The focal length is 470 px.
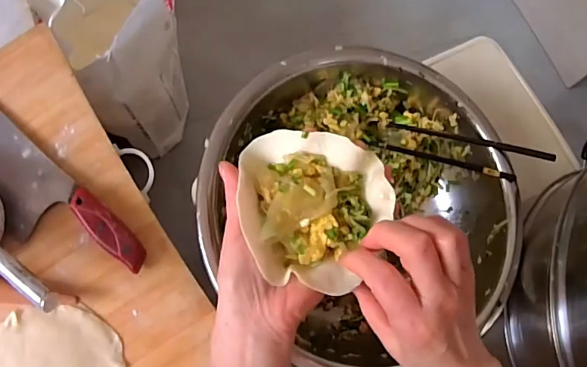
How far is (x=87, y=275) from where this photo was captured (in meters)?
0.433

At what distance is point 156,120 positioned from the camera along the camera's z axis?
0.818 m

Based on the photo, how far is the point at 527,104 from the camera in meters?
0.604

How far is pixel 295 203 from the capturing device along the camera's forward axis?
33.8cm

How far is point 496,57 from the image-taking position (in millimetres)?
633

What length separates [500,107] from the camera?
58.9cm

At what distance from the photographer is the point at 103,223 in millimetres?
439

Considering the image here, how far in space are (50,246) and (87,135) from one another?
0.130 m

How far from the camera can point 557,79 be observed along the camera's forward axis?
1.208 meters

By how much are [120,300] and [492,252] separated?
393mm

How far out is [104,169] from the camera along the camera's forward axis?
47.5 cm

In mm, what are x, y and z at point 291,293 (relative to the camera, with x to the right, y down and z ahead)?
(-1, 78, 324)

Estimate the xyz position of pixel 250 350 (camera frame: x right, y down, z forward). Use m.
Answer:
(-0.030, 0.118, 0.315)

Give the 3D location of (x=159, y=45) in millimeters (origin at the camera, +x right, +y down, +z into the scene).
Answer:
(-203, -209, 667)
